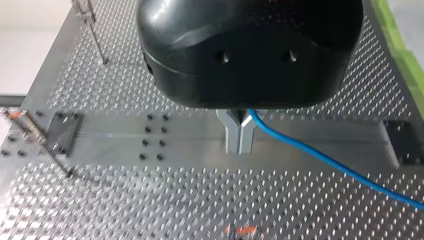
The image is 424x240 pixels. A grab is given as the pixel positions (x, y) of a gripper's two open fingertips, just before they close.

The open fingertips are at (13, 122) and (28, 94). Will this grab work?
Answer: No

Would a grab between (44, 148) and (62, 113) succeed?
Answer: No

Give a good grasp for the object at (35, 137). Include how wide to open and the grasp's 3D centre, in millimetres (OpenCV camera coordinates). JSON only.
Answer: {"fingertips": [[2, 142], [52, 111]], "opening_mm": 69, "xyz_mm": [-247, -4, 402]}

